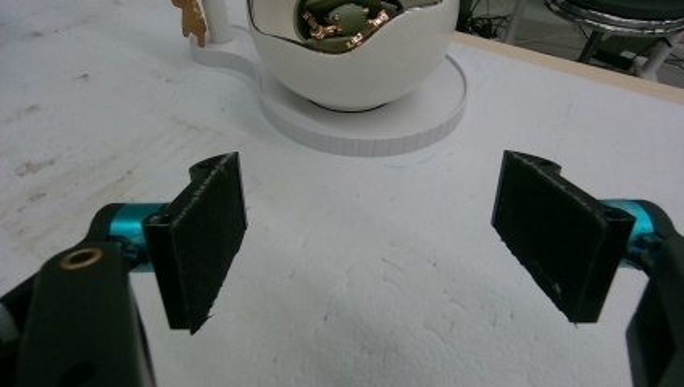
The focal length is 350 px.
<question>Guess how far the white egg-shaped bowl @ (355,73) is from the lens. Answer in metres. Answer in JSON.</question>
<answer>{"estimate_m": 0.198}</answer>
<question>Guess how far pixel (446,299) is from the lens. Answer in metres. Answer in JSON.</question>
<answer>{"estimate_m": 0.168}</answer>
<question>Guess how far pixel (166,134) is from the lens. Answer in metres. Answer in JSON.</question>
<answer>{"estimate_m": 0.250}</answer>
